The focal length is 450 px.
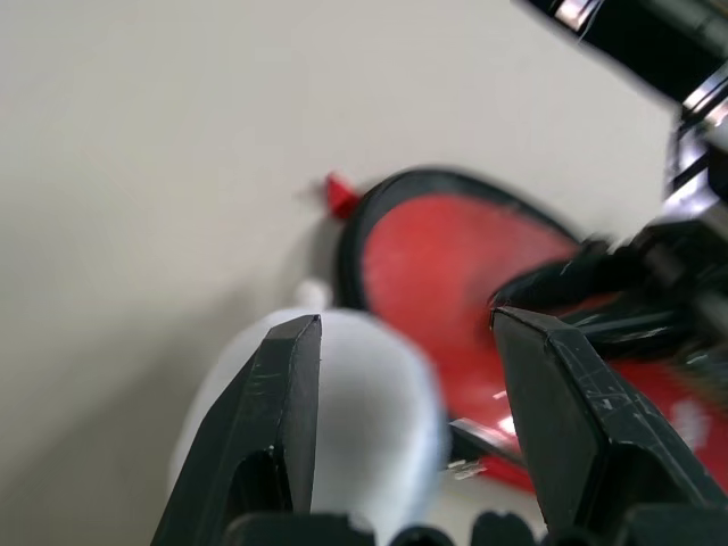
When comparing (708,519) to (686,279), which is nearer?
(708,519)

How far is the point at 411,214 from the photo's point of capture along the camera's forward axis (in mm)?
231

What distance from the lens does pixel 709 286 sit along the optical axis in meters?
0.173

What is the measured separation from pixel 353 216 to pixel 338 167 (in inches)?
1.98

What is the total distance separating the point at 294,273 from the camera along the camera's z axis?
0.662 feet

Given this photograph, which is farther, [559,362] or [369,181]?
[369,181]

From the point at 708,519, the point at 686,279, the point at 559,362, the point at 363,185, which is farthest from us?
the point at 363,185

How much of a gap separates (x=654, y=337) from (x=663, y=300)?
0.68 inches

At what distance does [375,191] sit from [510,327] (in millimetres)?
139

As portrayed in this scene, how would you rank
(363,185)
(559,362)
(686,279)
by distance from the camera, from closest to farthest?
(559,362) < (686,279) < (363,185)

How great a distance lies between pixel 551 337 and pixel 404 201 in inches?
6.38

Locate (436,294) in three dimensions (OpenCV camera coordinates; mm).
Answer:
(34, 9, 208)

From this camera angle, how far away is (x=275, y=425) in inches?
2.54

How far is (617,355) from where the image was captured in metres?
0.180

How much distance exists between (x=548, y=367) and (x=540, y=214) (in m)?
0.239

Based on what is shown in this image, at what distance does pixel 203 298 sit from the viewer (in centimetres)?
17.4

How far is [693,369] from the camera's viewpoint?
0.178 metres

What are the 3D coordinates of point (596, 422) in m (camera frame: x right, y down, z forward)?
(0.034, 0.021, 0.064)

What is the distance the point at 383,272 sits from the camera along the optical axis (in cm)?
20.1

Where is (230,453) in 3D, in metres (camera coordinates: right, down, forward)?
(-0.018, 0.025, 0.061)

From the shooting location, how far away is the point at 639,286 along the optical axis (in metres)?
0.193

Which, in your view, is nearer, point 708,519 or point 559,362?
point 708,519
